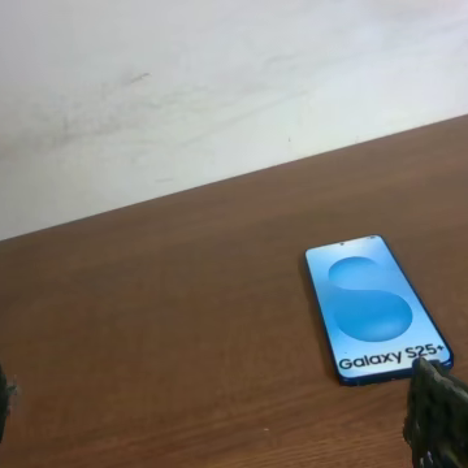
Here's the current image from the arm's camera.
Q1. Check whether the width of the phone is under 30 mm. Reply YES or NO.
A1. NO

